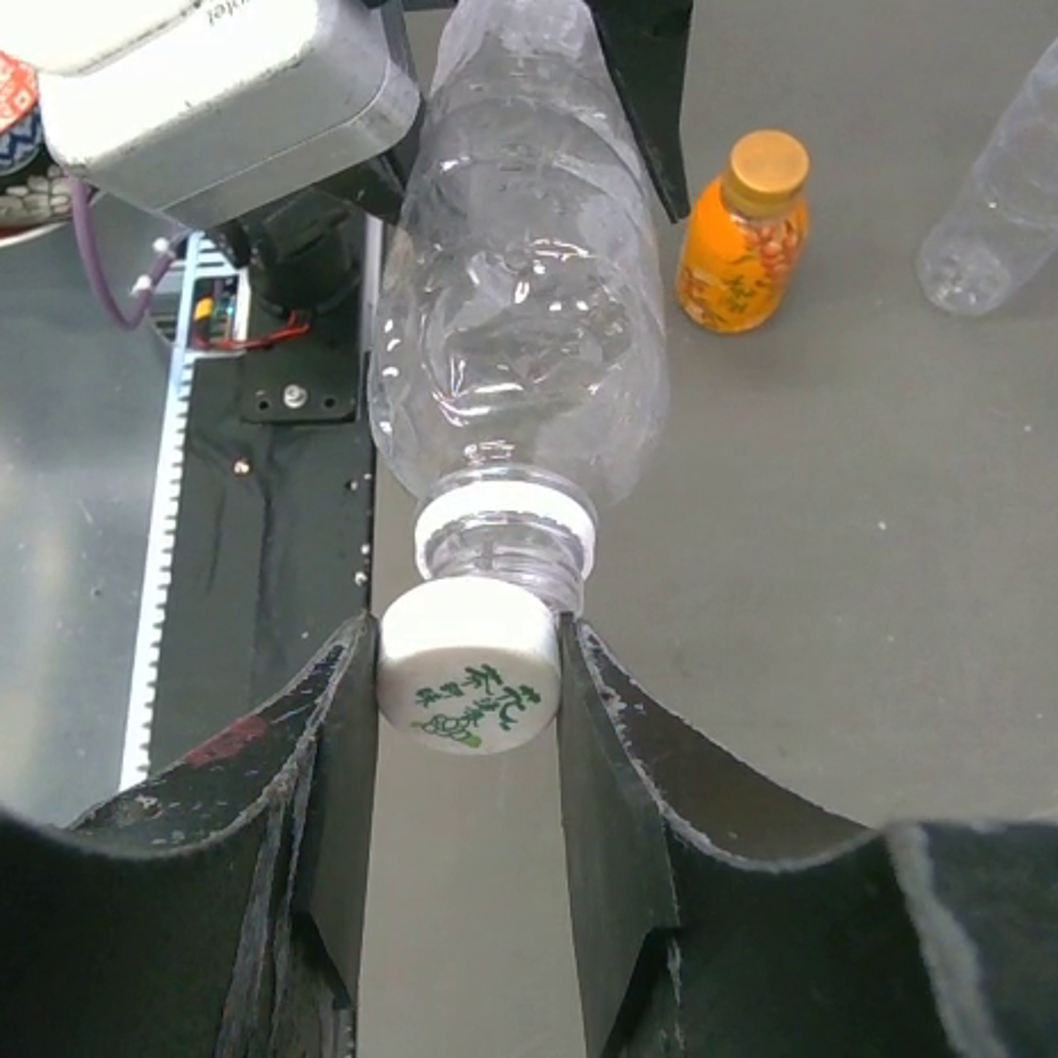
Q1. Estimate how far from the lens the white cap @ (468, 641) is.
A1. 12.7 cm

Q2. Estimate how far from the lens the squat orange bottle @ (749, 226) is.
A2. 45.8 cm

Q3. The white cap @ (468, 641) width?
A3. 2.6 cm

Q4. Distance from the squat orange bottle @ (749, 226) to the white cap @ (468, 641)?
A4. 39.4 cm

